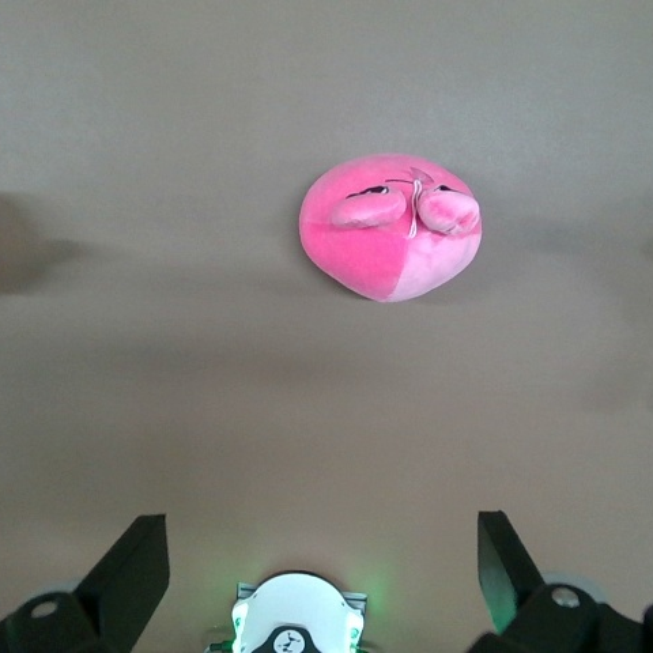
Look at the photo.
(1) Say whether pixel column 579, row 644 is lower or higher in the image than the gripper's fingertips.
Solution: lower
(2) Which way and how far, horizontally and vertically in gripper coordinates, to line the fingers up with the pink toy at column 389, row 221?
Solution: 4.1 cm to the right and 11.8 cm up
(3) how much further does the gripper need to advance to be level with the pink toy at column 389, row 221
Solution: 30.6 cm
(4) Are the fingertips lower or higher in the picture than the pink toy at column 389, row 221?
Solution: lower
